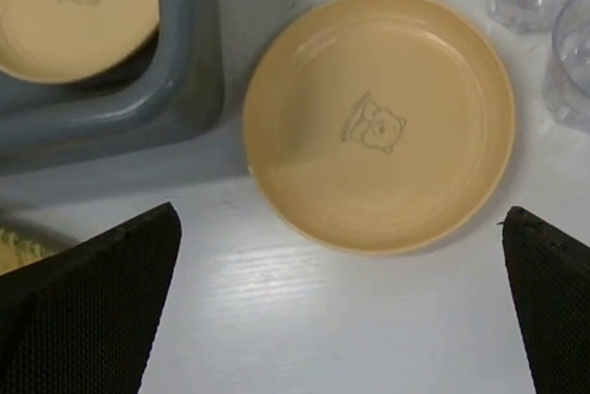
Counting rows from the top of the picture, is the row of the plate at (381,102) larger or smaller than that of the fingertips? The row number is smaller for the plate at (381,102).
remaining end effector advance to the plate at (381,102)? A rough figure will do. Something like 0.22 m.
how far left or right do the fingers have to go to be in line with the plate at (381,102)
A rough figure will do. 0.02 m to the right or so.
